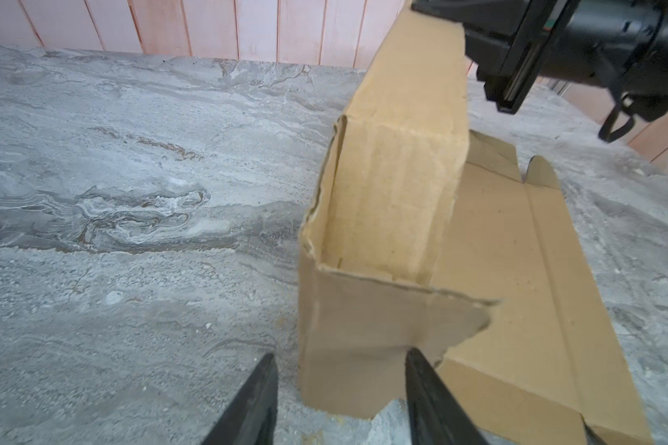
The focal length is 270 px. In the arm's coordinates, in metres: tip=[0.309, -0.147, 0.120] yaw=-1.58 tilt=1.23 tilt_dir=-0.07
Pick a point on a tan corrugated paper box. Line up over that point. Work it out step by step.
Tan corrugated paper box: at (538, 390)
Spot straight below the gripper: (308, 421)
Offset right in the picture ≈ 0.169 m
Offset up in the picture ≈ 0.020 m
Picture right, in the arm's axes = (cos(yaw), sin(yaw)) = (cos(-1.58), sin(-1.58)) = (-0.009, -1.000)
Picture up, in the arm's axes = (-sin(yaw), cos(yaw)) = (1.000, -0.009)
Move = offset right × picture right + offset up × picture up = 0.169 × (-0.009, -1.000) + 0.020 × (1.000, -0.009) = (0.018, -0.169) m
New position = tip + move = (0.309, -0.147) + (0.018, -0.169) = (0.327, -0.316) m
Distance to move = √(0.018² + (-0.169)²) = 0.170 m
Lined up before the move (within 0.02 m)? 0.170 ≥ 0.02, so no
